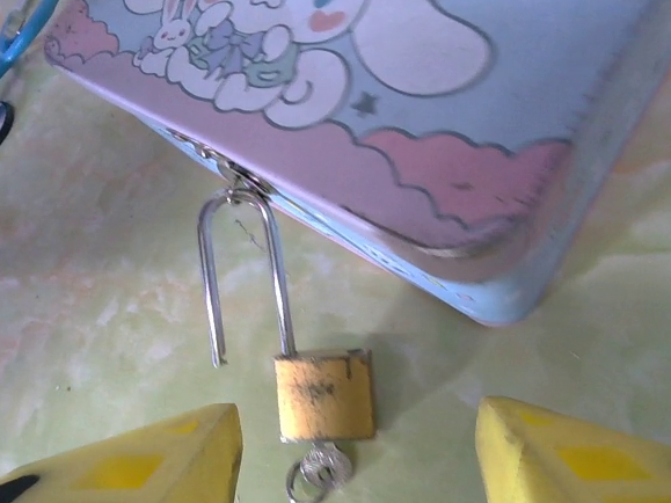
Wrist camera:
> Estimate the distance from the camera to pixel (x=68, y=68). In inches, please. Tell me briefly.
Close to 5.6 inches.
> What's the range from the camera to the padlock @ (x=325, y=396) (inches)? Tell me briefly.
Looks like 5.3 inches.
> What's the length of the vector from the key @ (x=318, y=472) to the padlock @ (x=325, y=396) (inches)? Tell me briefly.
Roughly 1.2 inches.
